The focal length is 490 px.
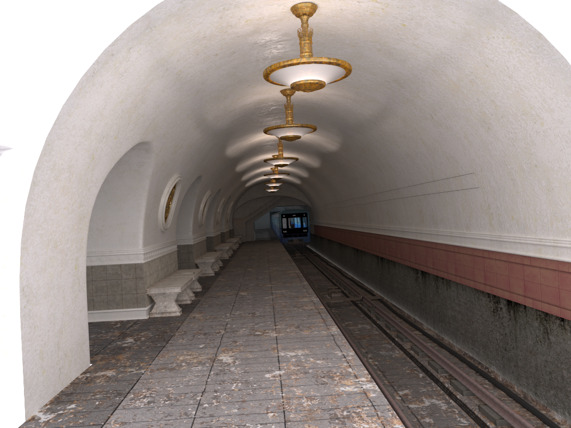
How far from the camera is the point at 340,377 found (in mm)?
5000

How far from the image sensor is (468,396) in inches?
275

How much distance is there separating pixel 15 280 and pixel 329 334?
158 inches

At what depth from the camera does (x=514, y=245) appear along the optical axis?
683 centimetres

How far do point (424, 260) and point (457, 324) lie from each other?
183 centimetres

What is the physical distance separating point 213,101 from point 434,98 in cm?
355

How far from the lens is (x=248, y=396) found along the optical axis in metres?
4.60

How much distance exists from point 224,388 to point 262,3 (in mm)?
4018

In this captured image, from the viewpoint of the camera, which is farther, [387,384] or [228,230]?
[228,230]

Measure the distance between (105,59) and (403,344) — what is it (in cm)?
784

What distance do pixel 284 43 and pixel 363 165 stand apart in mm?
7381

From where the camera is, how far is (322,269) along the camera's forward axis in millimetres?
23986

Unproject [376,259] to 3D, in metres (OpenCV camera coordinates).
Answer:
(2.93, 1.46, 15.89)

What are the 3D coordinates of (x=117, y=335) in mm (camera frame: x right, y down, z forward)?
(-2530, 1825, 7442)

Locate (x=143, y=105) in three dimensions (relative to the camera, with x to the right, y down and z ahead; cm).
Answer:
(-174, -133, 607)

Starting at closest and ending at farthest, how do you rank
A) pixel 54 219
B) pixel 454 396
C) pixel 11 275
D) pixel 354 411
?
pixel 354 411 < pixel 54 219 < pixel 11 275 < pixel 454 396

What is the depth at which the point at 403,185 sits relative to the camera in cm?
1136

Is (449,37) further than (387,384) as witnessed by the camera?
No

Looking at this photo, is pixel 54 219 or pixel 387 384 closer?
pixel 54 219

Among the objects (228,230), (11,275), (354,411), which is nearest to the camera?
(354,411)

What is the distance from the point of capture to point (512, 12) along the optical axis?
4530 mm

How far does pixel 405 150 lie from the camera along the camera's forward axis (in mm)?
9922

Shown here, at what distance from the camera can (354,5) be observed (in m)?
5.52
